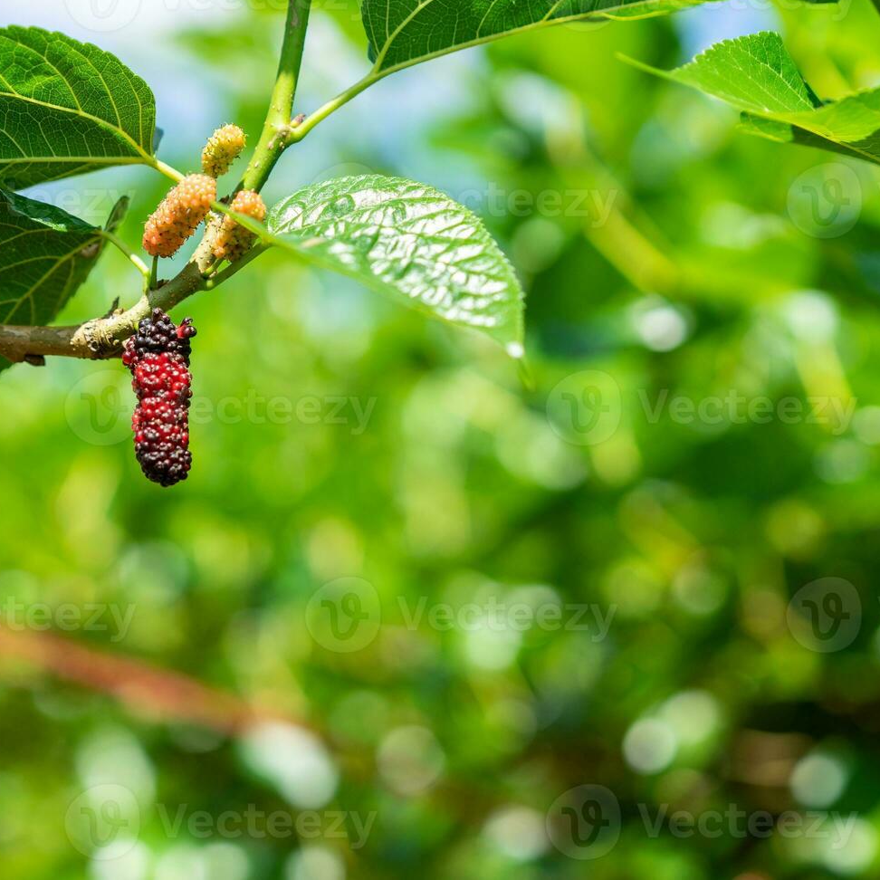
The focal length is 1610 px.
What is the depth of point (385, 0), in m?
0.292
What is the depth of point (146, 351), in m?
0.261
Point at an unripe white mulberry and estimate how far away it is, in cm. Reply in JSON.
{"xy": [178, 215], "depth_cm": 27.2}
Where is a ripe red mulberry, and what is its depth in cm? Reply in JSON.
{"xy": [161, 396], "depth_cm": 26.2}
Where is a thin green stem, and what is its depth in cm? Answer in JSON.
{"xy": [331, 108], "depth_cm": 28.8}
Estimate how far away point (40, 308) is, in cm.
31.4
